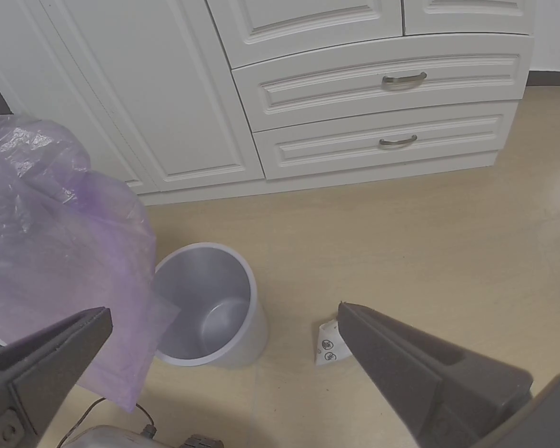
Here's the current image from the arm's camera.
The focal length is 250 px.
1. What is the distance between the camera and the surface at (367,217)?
73.3 cm
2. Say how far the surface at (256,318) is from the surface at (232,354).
7.4 cm
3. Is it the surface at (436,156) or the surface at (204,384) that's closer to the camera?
the surface at (204,384)
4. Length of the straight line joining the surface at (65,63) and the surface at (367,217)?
96.9 cm
